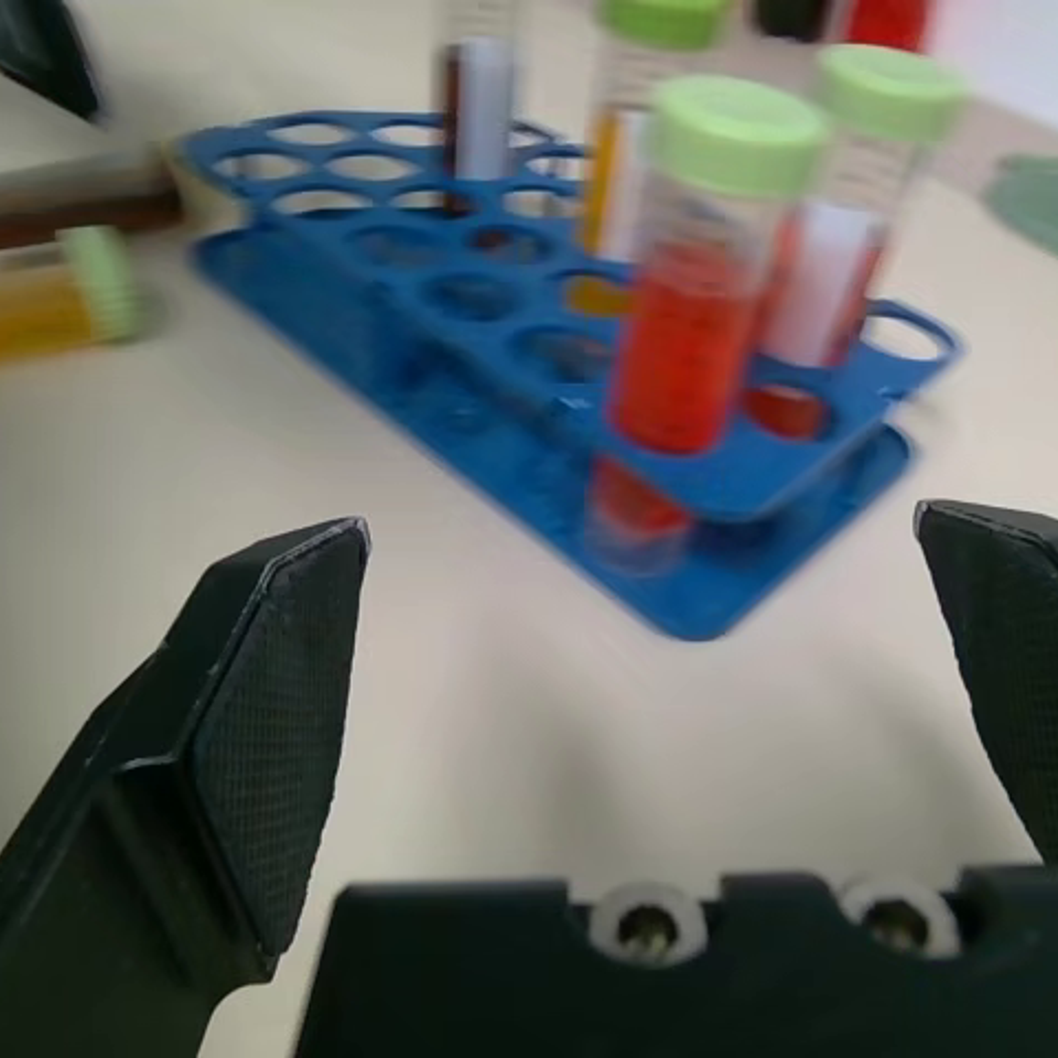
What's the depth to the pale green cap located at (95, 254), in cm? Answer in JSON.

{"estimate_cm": 25.8}

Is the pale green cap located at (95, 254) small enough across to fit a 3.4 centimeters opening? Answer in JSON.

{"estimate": true}

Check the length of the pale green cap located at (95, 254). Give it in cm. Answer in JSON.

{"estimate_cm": 3.3}

